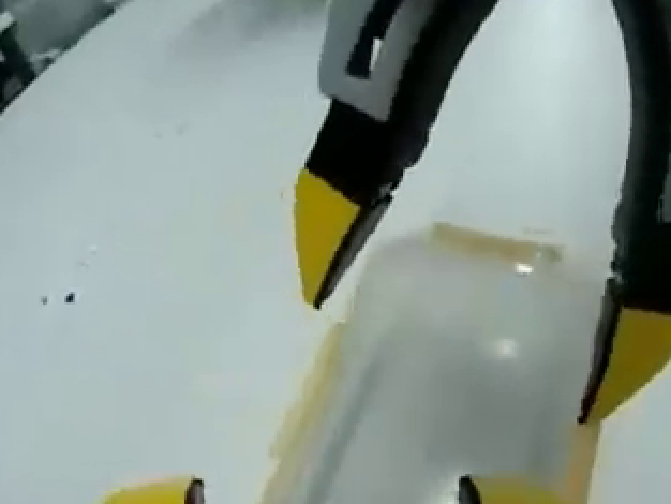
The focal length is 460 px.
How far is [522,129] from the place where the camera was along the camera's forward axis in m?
0.345

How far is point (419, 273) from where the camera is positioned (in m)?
0.283

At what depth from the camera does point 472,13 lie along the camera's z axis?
0.319 ft

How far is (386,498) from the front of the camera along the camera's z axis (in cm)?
20.4

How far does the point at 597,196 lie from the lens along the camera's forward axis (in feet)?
0.950

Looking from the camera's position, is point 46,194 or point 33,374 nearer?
point 33,374

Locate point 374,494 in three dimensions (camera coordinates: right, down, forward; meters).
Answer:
(0.020, 0.123, 0.207)

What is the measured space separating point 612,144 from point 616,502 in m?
0.272

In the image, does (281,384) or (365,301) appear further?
(365,301)

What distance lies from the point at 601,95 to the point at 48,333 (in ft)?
1.752

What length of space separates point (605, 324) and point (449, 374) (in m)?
0.142

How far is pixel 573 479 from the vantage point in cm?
18.7

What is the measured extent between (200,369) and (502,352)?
7.24 inches

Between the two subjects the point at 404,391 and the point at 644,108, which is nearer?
the point at 644,108

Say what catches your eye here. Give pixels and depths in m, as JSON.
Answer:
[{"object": "bare white table", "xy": [61, 290], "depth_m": 0.347}, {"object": "container", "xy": [436, 419], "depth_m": 0.225}]

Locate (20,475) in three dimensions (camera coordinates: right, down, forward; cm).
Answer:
(-23.1, 16.1, 24.4)

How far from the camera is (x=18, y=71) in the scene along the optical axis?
2.259 m

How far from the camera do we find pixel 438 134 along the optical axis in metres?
0.360
